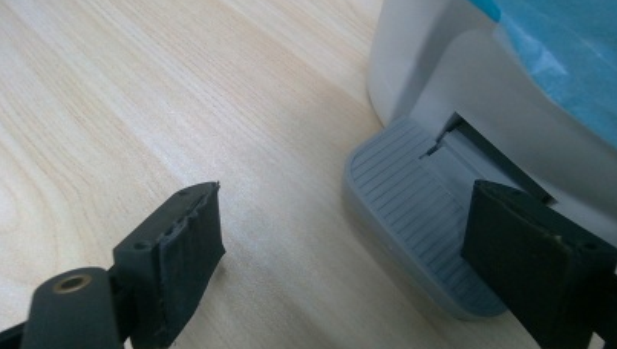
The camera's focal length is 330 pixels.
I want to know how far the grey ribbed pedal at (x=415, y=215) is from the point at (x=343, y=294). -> Estimated: 3.7 cm.
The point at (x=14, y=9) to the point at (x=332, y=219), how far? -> About 17.4 cm, straight-line.
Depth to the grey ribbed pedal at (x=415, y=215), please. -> The depth is 9.5 cm.
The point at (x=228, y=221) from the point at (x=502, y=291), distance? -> Estimated: 8.4 cm.
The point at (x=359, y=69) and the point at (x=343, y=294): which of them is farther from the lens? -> The point at (x=359, y=69) is the farther one.
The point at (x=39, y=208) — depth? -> Maybe 11.1 cm.
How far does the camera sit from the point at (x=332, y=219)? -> I'd say 12.3 cm.
